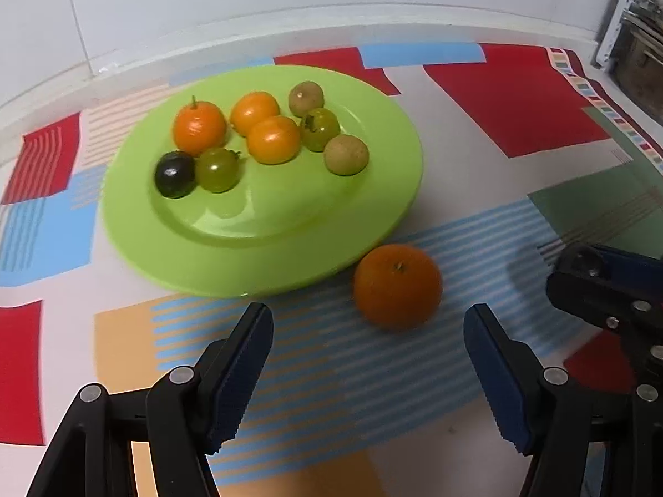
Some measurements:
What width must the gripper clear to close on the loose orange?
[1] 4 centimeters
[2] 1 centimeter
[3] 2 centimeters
1
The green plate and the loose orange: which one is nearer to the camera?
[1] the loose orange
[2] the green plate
1
